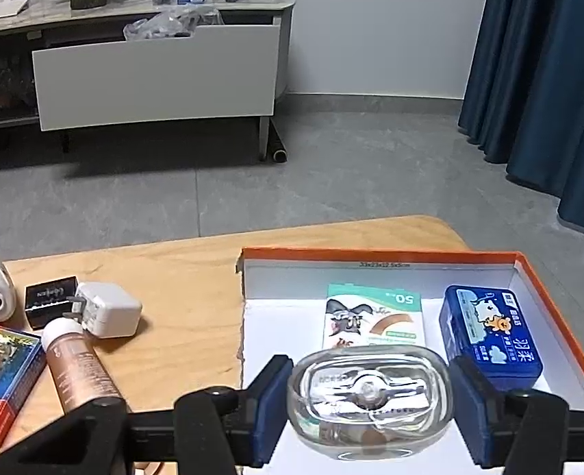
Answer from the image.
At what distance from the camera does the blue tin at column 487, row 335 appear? 13.4 inches
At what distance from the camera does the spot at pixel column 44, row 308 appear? 14.6 inches
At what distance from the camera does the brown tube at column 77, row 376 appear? 12.2 inches
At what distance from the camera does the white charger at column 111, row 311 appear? 13.8 inches
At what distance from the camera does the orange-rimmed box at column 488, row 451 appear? 3.8 inches
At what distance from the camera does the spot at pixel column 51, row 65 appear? 43.5 inches
